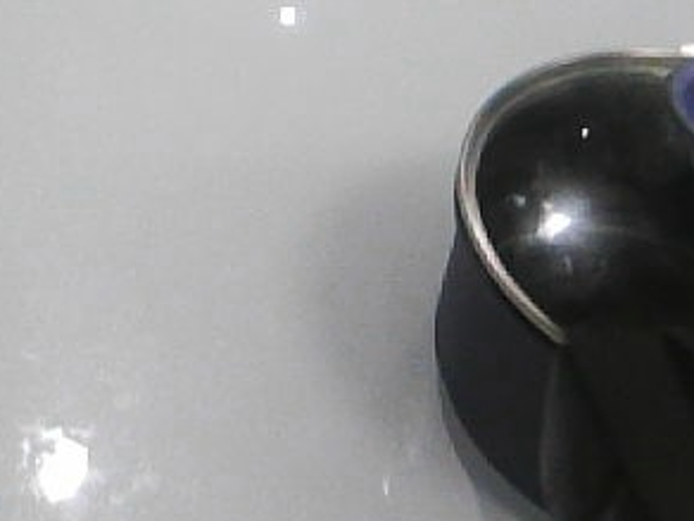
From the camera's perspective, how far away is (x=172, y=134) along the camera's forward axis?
1.736 ft

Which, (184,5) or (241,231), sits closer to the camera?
(241,231)

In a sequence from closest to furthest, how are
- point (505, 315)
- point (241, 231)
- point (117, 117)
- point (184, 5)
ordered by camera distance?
point (505, 315), point (241, 231), point (117, 117), point (184, 5)

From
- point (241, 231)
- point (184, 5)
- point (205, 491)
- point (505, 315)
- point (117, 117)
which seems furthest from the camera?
point (184, 5)

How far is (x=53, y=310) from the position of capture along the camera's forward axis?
456 mm

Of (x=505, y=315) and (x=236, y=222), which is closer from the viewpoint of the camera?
(x=505, y=315)

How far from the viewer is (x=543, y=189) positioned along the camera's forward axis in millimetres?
402

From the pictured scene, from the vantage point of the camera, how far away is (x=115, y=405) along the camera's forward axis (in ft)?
1.415

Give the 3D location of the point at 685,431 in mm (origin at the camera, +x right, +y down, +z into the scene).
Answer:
(26, 13, 97)

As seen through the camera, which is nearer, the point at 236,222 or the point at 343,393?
the point at 343,393

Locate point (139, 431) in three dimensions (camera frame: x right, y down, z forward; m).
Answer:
(-0.075, 0.061, 0.425)

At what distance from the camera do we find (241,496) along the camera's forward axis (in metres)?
0.414

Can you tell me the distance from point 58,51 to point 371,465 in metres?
0.265

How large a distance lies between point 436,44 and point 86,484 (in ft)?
0.975

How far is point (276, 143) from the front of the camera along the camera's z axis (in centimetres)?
53.3

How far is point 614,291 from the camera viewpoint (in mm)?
371

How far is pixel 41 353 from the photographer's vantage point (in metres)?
0.442

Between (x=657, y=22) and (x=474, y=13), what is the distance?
0.322 feet

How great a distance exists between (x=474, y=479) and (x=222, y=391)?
0.313 feet

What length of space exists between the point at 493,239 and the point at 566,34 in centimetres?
26.2

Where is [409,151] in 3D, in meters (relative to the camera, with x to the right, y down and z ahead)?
(0.029, -0.050, 0.538)

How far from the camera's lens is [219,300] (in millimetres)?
469
